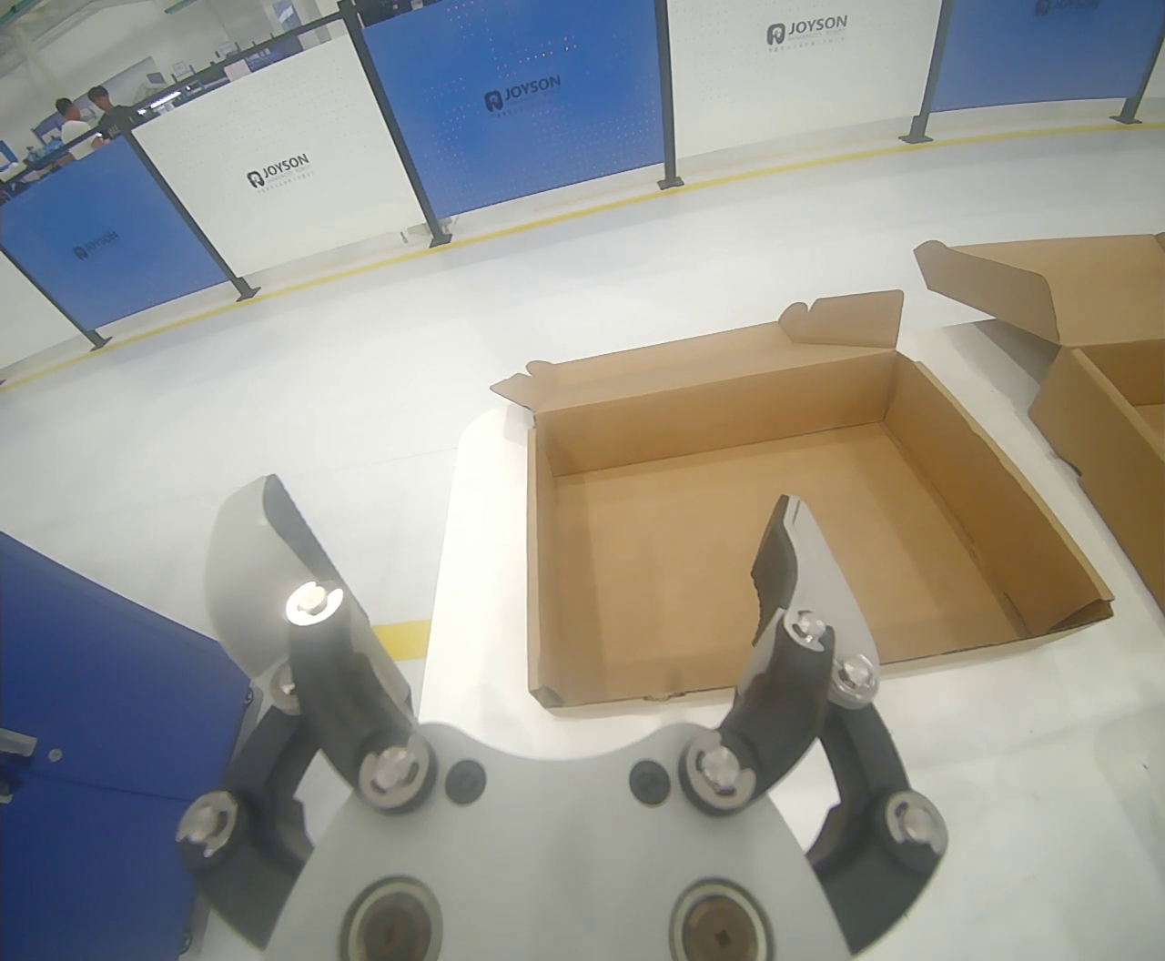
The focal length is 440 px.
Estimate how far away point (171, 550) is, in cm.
158.2
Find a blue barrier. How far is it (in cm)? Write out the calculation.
Pixel: (511, 98)
Edges: (397, 120), (657, 55)
Size in pixels = √((657 − 397)² + (120 − 55)²) = 268 px
Actual size ≈ 144.4 cm
Depth = focal length × actual size / size in pixels = 440 × 144.4 / 268 = 237.1 cm
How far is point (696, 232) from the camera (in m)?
2.21
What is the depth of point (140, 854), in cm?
71.8
